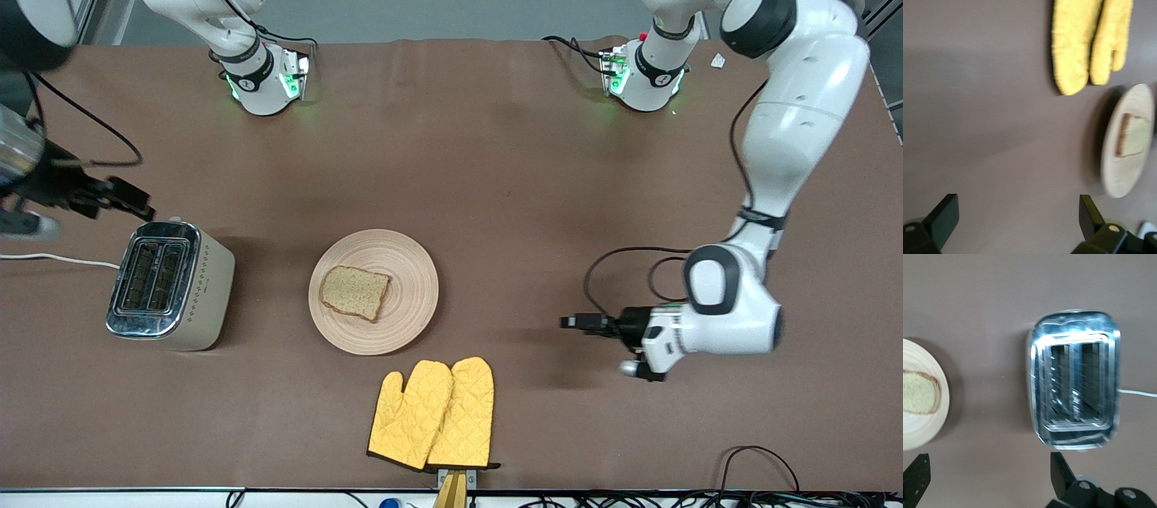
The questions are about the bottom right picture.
<question>In the real world, how wide is the toaster at [1074, 386]? Round it.</question>
<answer>~16 centimetres</answer>
<question>For this image, determine the depth of the toaster at [1074, 386]. Round it.</question>
<answer>~37 centimetres</answer>
<question>How far does the toaster at [1074, 386] extend at its longest? Round it.</question>
<answer>~25 centimetres</answer>
